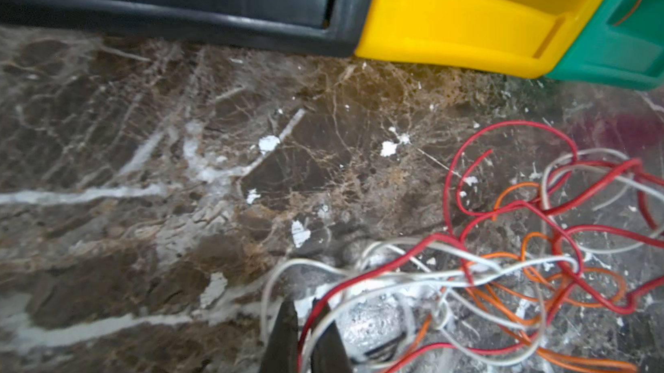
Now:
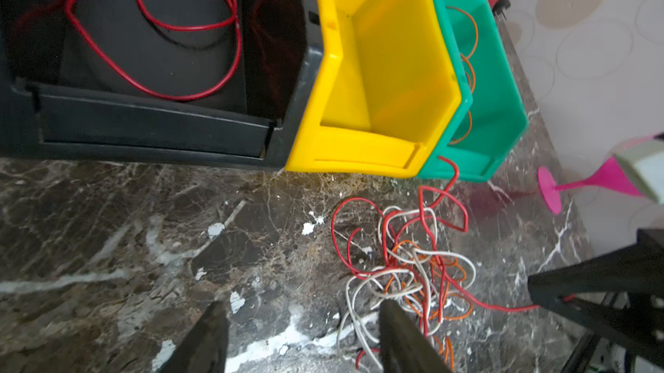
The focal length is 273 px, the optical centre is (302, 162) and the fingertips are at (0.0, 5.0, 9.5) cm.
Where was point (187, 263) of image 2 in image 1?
[235, 183]
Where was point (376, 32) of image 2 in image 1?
out of view
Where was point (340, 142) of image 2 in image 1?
[442, 8]
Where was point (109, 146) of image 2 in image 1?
[110, 2]
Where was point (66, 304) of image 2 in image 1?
[96, 221]
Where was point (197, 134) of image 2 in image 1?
out of view
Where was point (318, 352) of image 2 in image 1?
[409, 304]
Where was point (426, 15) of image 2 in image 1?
out of view
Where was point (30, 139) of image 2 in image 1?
out of view
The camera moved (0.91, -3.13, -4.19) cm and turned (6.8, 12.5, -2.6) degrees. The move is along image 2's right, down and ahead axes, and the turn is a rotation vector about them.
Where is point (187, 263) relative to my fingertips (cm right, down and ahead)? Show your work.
In image 1: (235, 183)
Lens distortion: small, but non-square pixels can throw off triangulation
Depth by eye ≈ 14.5 cm
Right of the camera ≈ -6.1 cm
Down from the camera ≈ 5.0 cm
From the fingertips = (right, down, depth) - fingertips = (-6.1, 5.0, 14.5) - (0.0, 5.0, 9.5) = (-6.1, 0.0, 5.0) cm
Is that point where the fingertips would close? no
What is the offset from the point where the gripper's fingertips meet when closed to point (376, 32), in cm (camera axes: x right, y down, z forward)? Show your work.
In image 1: out of view, so can't triangulate
Depth by eye ≈ 25.4 cm
Right of the camera ≈ 6.9 cm
Down from the camera ≈ -11.4 cm
From the fingertips = (right, down, depth) - fingertips = (6.9, -11.4, 25.4) - (0.0, 5.0, 9.5) = (6.9, -16.4, 15.9) cm
Is that point where the fingertips would close? no
